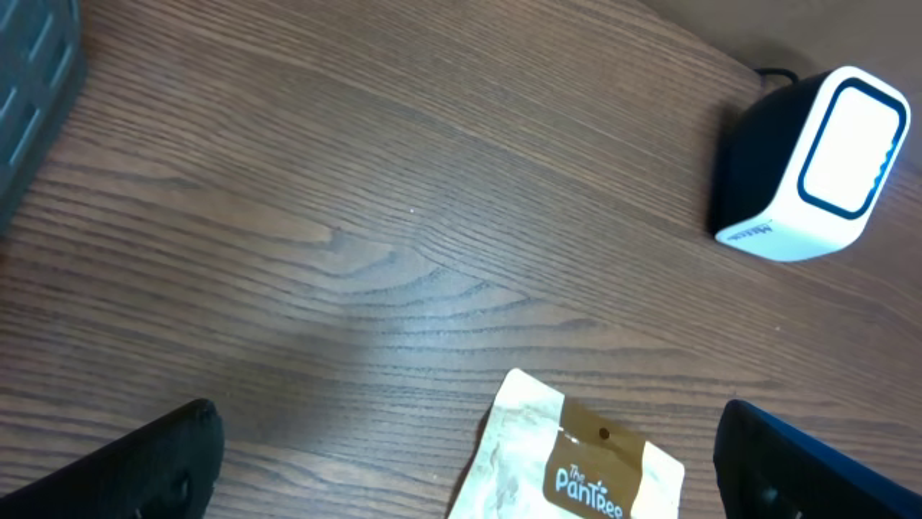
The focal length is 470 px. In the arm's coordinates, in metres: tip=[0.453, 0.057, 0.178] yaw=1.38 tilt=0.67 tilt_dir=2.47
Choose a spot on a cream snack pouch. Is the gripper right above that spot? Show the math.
Cream snack pouch: at (562, 466)
Going straight down, the gripper lands at: (347, 357)
Offset right in the image ≈ 0.129 m
Offset up in the image ≈ -0.067 m
Image right, in the arm's axes = (cos(yaw), sin(yaw)) = (cos(1.38), sin(1.38)) = (0.190, 0.982)
Image up, in the arm's axes = (-sin(yaw), cos(yaw)) = (-0.982, 0.190)
Move = offset right × image right + offset up × image up = 0.129 × (0.190, 0.982) + (-0.067) × (-0.982, 0.190) = (0.090, 0.114) m
New position = tip + move = (0.453, 0.057) + (0.090, 0.114) = (0.543, 0.171) m
Distance to move = √(0.090² + 0.114²) = 0.145 m
Lined up (within 0.02 m)? 0.145 ≥ 0.02, so no
